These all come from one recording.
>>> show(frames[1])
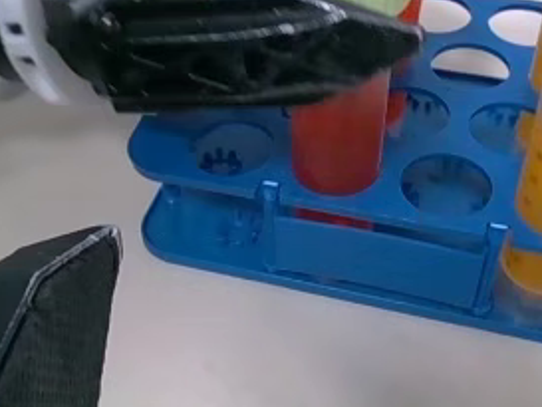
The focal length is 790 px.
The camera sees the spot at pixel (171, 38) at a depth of 18.1 cm.
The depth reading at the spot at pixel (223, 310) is 25.3 cm.
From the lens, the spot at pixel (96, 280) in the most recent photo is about 9.1 cm away.
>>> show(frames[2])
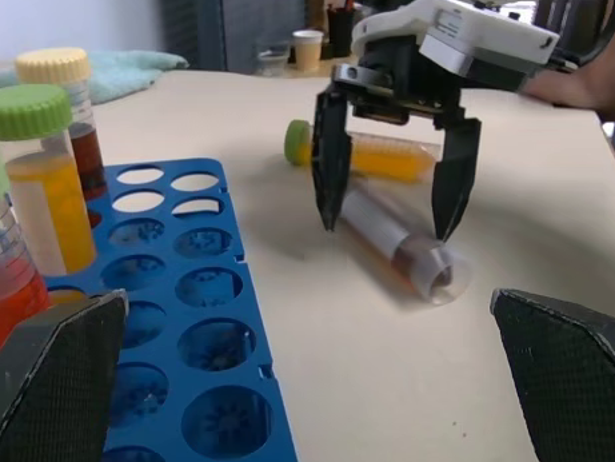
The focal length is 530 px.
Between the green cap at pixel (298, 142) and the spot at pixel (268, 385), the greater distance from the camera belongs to the green cap at pixel (298, 142).
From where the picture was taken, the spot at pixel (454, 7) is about 24.1 cm away.
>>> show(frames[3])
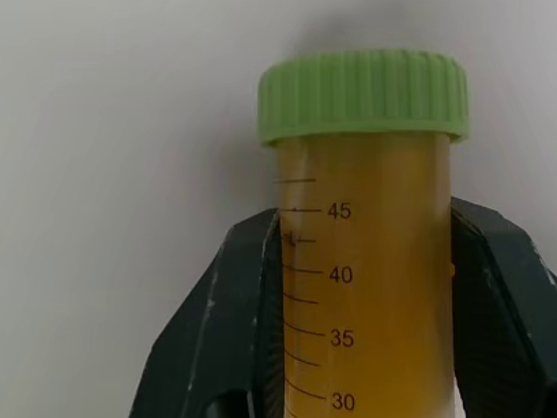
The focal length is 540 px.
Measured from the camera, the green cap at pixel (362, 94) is 7.7 cm away.
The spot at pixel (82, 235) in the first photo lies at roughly 9.3 cm from the camera.
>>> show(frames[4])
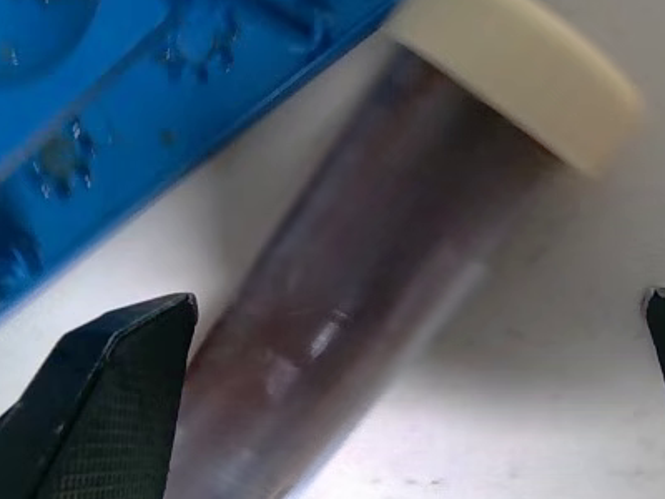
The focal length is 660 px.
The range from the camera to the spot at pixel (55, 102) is 7.6 cm.
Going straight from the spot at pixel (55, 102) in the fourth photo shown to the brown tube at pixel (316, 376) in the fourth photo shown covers 4.8 cm.
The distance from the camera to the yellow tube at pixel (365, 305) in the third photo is 8.0 cm.
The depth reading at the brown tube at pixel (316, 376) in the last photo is 9.2 cm.
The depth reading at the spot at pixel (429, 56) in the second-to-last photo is 7.9 cm.
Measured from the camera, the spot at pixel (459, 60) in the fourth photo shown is 7.6 cm away.
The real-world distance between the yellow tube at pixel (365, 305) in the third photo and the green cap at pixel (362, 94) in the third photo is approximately 3.1 cm.
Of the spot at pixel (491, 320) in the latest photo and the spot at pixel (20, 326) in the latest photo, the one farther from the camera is the spot at pixel (20, 326) in the latest photo.
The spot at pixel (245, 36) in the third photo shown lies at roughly 10.4 cm from the camera.
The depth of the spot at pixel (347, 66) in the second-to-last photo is 7.8 cm.
